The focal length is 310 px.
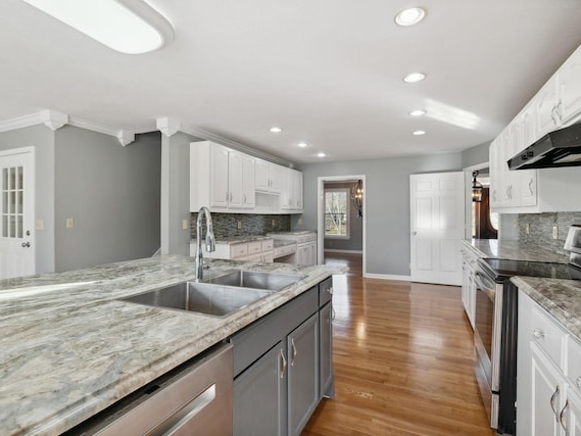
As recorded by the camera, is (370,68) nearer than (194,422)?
No

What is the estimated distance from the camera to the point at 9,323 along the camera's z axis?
1.01m

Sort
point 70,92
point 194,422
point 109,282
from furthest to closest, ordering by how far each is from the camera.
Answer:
point 70,92 > point 109,282 > point 194,422

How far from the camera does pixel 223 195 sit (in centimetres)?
409

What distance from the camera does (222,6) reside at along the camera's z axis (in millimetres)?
1647

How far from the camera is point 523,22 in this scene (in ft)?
5.86

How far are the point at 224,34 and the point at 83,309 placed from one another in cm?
169

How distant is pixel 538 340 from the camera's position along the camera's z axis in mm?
1362

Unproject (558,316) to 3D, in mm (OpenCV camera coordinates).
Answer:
(975, 357, 1137)

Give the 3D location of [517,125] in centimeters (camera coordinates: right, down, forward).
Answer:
(190, -78, 261)

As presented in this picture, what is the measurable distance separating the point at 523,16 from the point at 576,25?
1.18 ft

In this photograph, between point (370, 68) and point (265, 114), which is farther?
point (265, 114)

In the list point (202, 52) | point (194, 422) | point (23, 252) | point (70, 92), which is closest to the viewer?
point (194, 422)

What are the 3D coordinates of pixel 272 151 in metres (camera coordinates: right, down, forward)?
(-0.32, -1.17, 5.45)

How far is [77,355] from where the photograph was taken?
2.54 feet

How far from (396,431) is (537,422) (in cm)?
73

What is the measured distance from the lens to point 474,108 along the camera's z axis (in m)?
3.19

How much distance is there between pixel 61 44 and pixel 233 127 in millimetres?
2054

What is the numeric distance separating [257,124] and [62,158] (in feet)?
7.51

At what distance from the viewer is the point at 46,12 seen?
1610 millimetres

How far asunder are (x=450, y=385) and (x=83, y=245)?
412cm

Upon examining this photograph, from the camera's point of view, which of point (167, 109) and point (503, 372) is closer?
point (503, 372)

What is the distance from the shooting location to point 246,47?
80.7 inches
